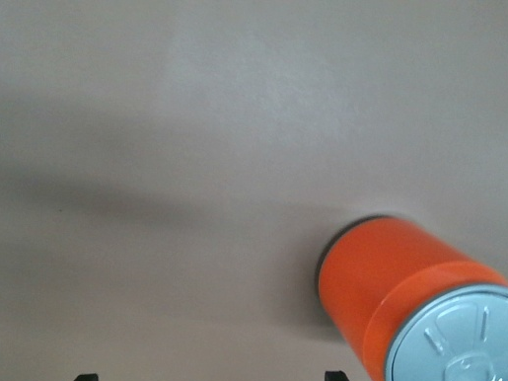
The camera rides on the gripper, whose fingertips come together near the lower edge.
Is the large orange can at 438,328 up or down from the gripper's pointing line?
down

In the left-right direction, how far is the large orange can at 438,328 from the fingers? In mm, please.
right by 205 mm

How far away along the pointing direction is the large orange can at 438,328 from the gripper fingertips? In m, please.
0.194 m

